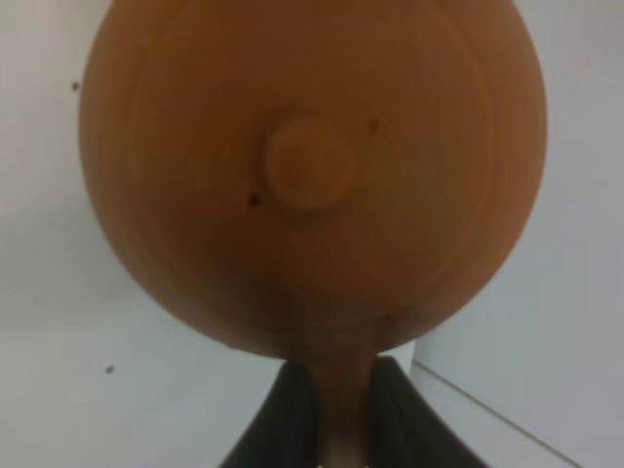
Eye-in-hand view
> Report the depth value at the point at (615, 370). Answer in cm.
34.6cm
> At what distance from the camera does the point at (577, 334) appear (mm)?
355mm
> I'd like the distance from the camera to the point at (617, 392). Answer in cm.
34.9cm
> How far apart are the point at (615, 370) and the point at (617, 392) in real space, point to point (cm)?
1.4cm
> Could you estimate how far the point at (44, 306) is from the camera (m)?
0.170m
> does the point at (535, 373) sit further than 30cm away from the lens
yes
